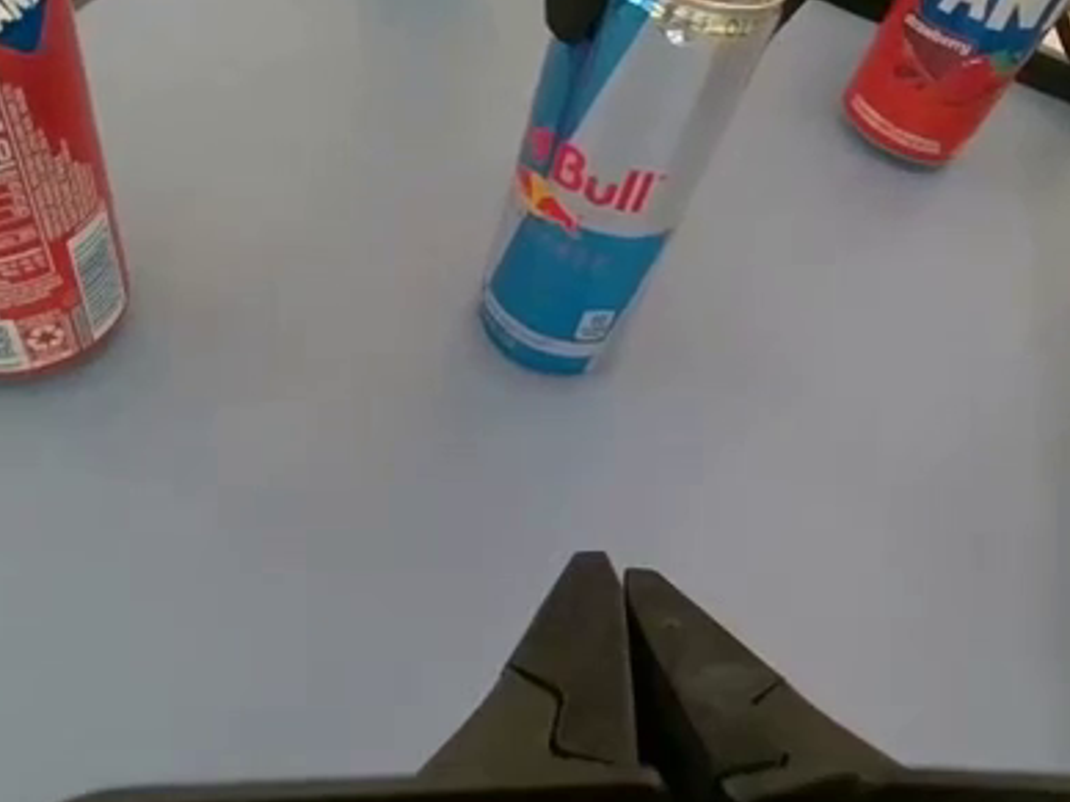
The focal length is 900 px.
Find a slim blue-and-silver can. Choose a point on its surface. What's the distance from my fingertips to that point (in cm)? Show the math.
Where the fingertips would meet: pixel (622, 608), depth ≈ 10.9 cm
Slim blue-and-silver can: pixel (641, 89), depth ≈ 21.6 cm
Forward = object depth - fingertip depth = 21.6 - 10.9 = 10.7 cm
Right of the fingertips ≈ 1.5 cm
Down from the fingertips ≈ -10.7 cm
Distance = √(forward² + right² + down²) = √(10.7² + 1.5² + (-10.7)²) = 15.2 cm
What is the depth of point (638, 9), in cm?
20.2
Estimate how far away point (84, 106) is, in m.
0.213
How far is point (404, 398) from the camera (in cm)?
28.5
